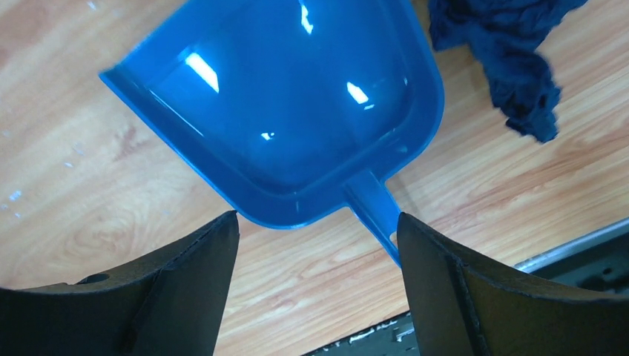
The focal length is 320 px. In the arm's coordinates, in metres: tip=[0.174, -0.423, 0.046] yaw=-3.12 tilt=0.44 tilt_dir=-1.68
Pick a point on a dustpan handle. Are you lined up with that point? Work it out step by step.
Dustpan handle: at (372, 203)
Going straight down, the gripper lands at: (314, 194)
Error right in the picture ≈ 0.030 m
Error up in the picture ≈ -0.004 m
Picture right, in the arm's axes = (cos(yaw), sin(yaw)) = (cos(-3.12), sin(-3.12)) = (-1.000, -0.022)
Picture up, in the arm's axes = (-sin(yaw), cos(yaw)) = (0.022, -1.000)
Move = error right · picture right + error up · picture up = 0.030 · (-1.000, -0.022) + (-0.004) · (0.022, -1.000) = (-0.030, 0.003) m
Target = tip + move = (0.174, -0.423) + (-0.030, 0.003) = (0.144, -0.420) m
Distance to move = √((-0.030)² + 0.003²) = 0.030 m
Lined up (within 0.02 m)? 0.030 ≥ 0.02, so no
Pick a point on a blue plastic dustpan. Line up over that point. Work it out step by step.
Blue plastic dustpan: at (285, 88)
Going straight down, the gripper lands at: (314, 194)
Error right in the picture ≈ -0.015 m
Error up in the picture ≈ 0.052 m
Picture right, in the arm's axes = (cos(yaw), sin(yaw)) = (cos(-3.12), sin(-3.12)) = (-1.000, -0.022)
Picture up, in the arm's axes = (-sin(yaw), cos(yaw)) = (0.022, -1.000)
Move = error right · picture right + error up · picture up = -0.015 · (-1.000, -0.022) + 0.052 · (0.022, -1.000) = (0.016, -0.052) m
Target = tip + move = (0.174, -0.423) + (0.016, -0.052) = (0.190, -0.475) m
Distance to move = √(0.016² + (-0.052)²) = 0.054 m
Lined up before moving (within 0.02 m)? 0.054 ≥ 0.02, so no
